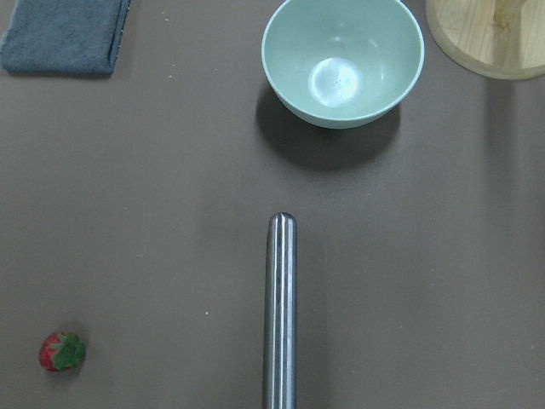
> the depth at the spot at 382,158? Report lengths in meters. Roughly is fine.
~0.36 m
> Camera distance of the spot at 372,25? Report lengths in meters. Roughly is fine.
~0.36 m
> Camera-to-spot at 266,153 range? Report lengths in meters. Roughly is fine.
~0.37 m
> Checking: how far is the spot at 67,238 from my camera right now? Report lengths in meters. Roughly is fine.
~0.36 m
